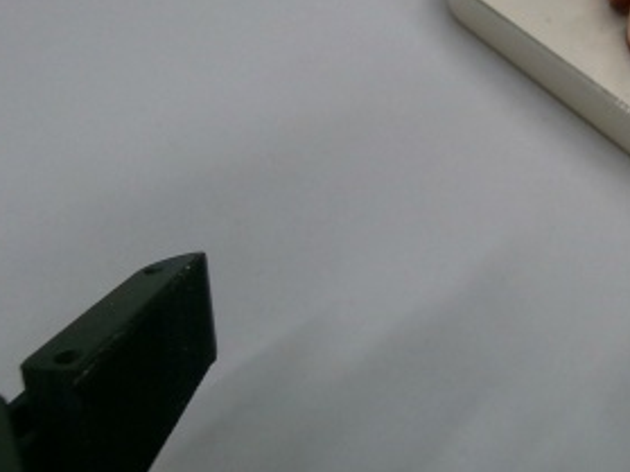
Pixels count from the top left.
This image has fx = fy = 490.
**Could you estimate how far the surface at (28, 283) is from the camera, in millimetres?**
141mm

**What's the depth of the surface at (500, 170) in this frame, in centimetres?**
15.8cm

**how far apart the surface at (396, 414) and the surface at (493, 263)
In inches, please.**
2.1in

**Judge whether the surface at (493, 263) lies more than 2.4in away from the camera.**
Yes

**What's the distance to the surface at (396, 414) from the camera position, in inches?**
4.6in

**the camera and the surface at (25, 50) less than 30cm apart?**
Yes

